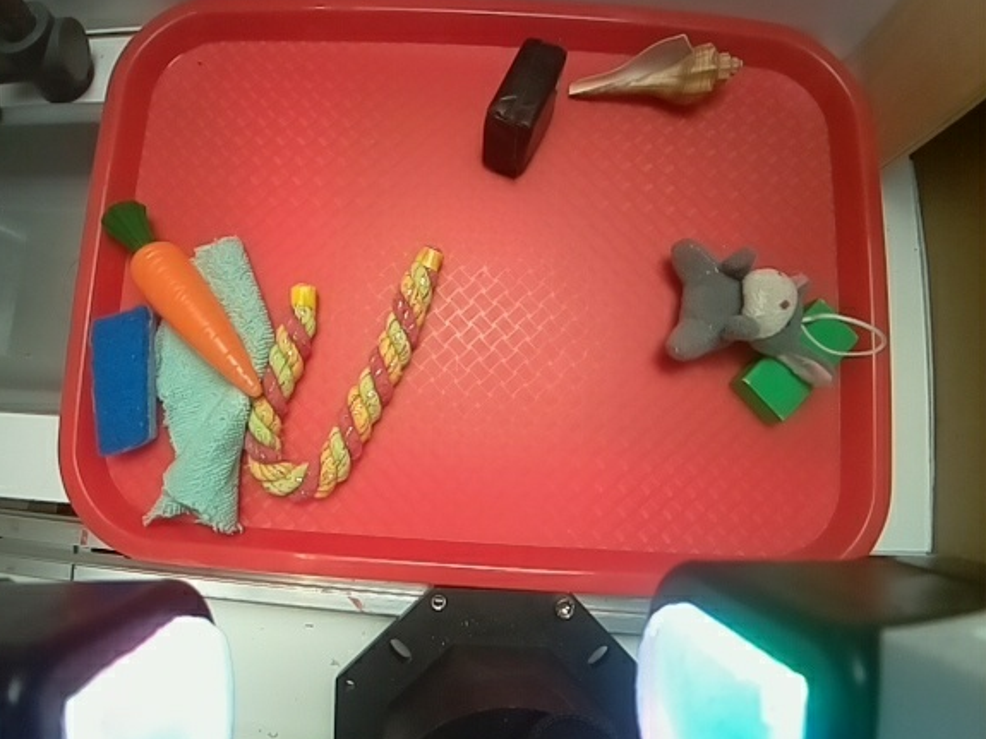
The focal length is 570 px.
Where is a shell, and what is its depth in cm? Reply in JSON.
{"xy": [659, 72], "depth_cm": 28.3}
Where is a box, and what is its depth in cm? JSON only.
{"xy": [522, 107], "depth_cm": 26.3}
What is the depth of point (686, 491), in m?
0.282
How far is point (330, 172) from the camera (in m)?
0.301
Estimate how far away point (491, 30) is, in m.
0.300
